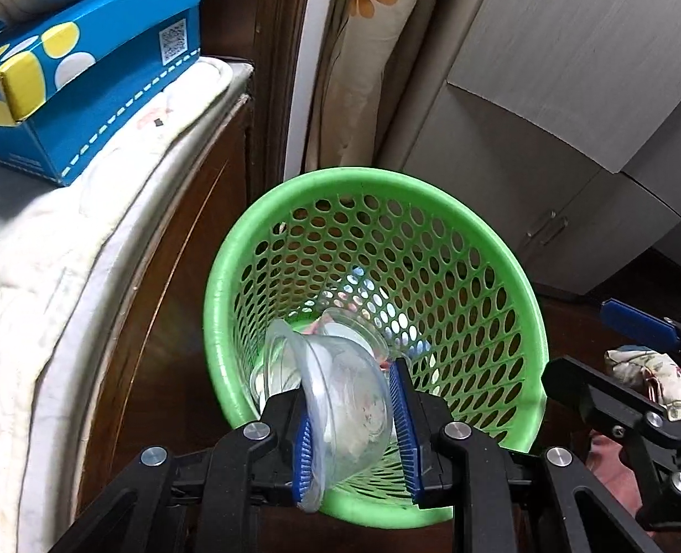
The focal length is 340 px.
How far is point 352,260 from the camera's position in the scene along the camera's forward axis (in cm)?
36.8

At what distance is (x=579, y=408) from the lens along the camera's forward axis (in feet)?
0.31

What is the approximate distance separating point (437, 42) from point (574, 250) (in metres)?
0.58

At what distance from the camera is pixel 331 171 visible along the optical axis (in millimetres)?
263

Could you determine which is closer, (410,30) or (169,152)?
(169,152)

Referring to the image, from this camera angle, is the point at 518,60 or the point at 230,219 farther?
the point at 518,60

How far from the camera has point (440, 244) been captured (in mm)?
322

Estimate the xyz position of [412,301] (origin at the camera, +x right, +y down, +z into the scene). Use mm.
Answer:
(83, 29, 390)

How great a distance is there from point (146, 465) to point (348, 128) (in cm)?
69.5

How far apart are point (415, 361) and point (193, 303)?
0.887ft

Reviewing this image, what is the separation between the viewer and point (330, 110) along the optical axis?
641 mm

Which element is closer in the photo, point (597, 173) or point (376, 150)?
point (597, 173)

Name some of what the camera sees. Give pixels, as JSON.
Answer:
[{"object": "clear cup", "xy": [343, 403]}, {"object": "glossy cardboard tissue box", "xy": [77, 71]}]

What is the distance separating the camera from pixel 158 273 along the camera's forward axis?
197mm

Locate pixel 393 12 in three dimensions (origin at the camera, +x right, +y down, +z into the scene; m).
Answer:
(0.079, -0.416, 0.413)

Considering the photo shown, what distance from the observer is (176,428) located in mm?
270

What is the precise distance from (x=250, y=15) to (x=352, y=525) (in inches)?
31.58

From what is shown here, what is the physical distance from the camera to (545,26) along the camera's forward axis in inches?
11.86
